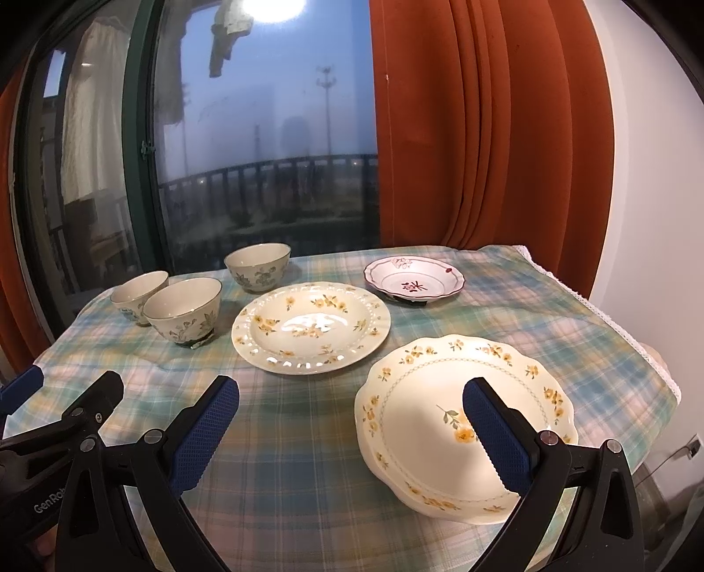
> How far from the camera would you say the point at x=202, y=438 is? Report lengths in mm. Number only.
70
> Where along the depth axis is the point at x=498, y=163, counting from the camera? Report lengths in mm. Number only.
485
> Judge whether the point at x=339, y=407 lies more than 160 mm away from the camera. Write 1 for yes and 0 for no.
1
